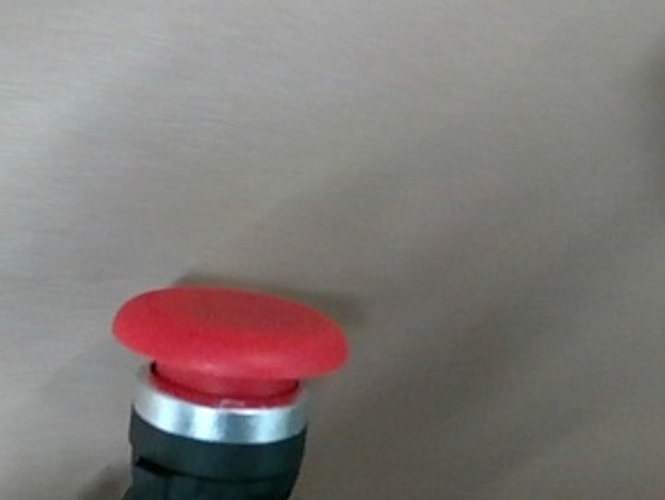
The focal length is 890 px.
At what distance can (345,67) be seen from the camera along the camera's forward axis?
0.566 feet

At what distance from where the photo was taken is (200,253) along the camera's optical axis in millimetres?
171

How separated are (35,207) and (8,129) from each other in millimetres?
16

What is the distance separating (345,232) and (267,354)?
0.153 ft

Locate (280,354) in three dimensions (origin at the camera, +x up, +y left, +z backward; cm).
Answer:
(-1.6, 0.8, -13.4)

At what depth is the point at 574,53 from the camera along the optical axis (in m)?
0.178

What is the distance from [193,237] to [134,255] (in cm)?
1.2

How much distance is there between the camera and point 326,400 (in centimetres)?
17.6

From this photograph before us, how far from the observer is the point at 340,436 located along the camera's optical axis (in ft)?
0.579

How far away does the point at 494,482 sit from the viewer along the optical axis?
181 mm

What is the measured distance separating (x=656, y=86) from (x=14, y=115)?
12.6cm

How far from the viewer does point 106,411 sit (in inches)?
6.73

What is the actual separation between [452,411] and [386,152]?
0.053 m

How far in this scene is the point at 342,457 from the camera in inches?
6.95

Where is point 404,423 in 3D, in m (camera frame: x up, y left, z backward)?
(-0.034, -0.014, -0.178)

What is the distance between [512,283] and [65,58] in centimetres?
9.8

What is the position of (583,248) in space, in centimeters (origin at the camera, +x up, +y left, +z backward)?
(0.0, -5.0, -18.1)

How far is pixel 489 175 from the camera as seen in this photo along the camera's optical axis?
177mm
